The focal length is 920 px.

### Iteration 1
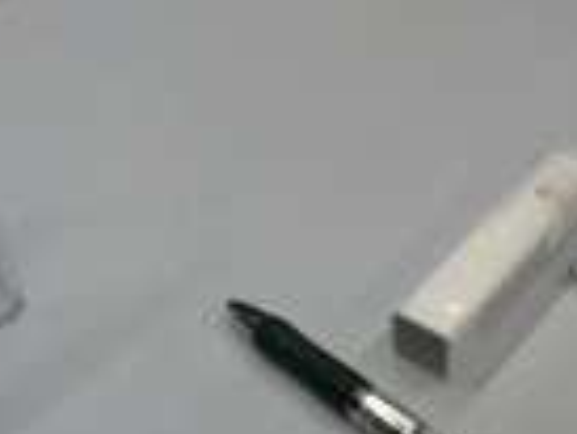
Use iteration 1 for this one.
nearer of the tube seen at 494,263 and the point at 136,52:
the tube seen at 494,263

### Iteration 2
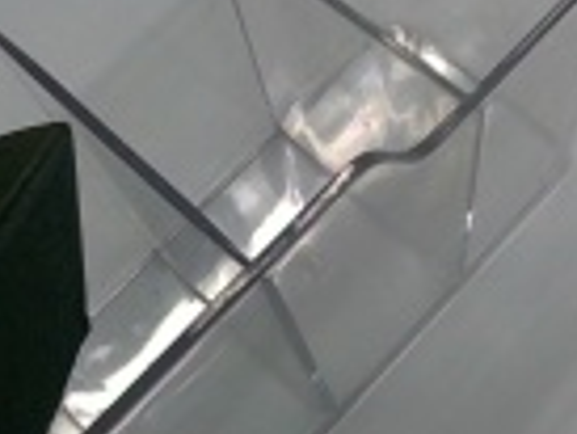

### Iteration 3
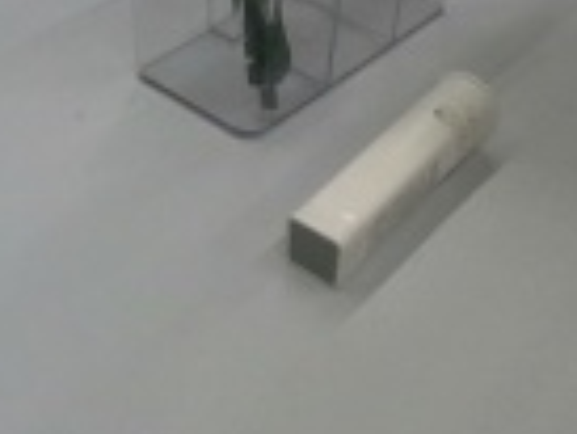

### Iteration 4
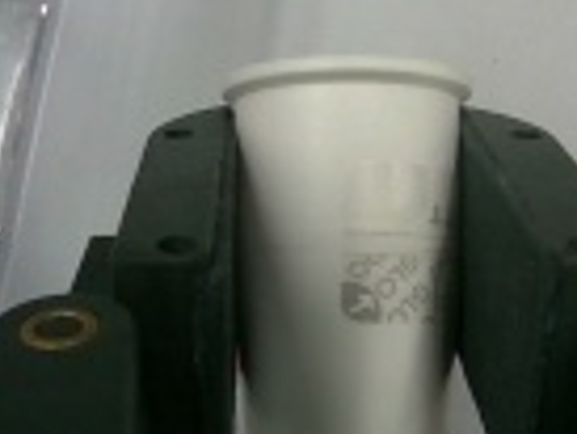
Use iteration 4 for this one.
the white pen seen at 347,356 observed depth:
4 in
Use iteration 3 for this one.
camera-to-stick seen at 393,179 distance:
11 in

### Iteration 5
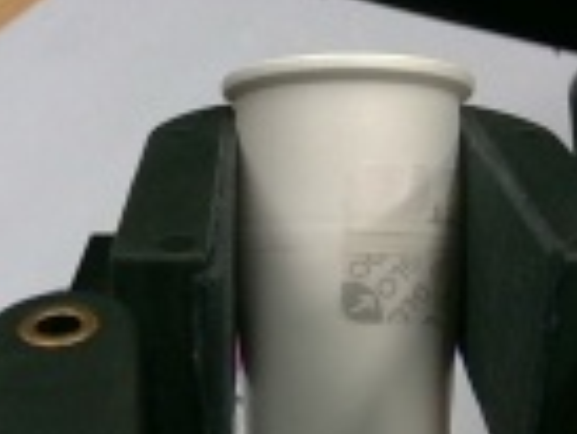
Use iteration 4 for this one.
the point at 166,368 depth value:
3 in
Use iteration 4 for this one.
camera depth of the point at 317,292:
4 in
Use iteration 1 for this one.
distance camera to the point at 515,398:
10 in
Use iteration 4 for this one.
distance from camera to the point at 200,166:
4 in
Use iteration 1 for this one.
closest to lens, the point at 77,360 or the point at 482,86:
the point at 77,360
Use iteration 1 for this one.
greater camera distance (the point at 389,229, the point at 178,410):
the point at 389,229
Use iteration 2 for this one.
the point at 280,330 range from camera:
5 in
